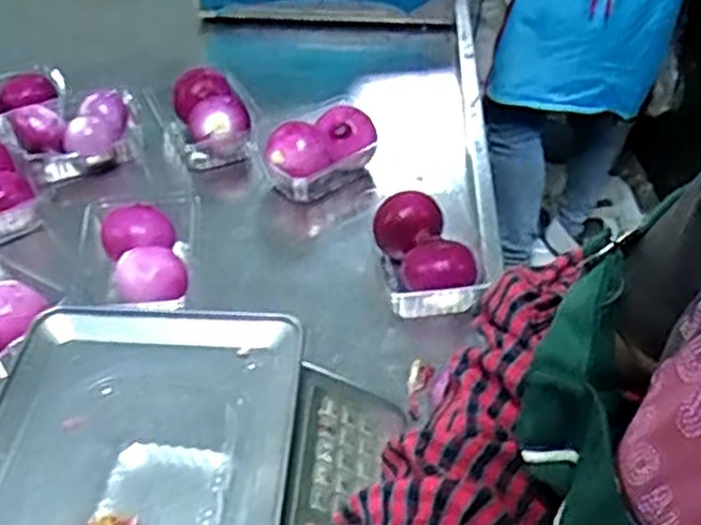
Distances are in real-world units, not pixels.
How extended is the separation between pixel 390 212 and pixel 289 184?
14.6 centimetres

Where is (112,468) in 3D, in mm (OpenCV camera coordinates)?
(-176, 152, 567)

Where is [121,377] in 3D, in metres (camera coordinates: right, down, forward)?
(-0.185, 0.093, 0.622)

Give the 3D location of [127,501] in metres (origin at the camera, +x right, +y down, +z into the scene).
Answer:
(-0.159, 0.170, 0.547)

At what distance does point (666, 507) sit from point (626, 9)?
151.1cm

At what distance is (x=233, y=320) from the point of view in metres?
0.65

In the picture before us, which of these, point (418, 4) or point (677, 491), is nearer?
point (677, 491)

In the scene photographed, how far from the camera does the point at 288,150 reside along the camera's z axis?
945mm

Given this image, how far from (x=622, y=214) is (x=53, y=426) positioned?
1892 millimetres

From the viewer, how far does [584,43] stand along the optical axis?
159.1cm

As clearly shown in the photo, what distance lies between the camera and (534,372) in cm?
36.1

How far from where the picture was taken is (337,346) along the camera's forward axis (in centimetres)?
79.1

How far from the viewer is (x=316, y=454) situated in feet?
2.02

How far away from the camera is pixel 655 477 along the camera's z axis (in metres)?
0.27

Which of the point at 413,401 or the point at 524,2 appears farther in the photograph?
the point at 524,2

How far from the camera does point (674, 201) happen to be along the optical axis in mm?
356

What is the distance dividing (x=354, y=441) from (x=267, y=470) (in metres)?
0.11

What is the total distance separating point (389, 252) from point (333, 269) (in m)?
0.07

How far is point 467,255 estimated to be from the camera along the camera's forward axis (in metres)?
0.81

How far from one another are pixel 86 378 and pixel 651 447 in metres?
0.47

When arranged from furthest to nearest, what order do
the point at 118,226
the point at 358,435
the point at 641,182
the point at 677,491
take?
the point at 641,182, the point at 118,226, the point at 358,435, the point at 677,491

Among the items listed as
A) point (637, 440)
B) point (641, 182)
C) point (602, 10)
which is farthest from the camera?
point (641, 182)

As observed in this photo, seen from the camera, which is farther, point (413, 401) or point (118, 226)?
point (118, 226)
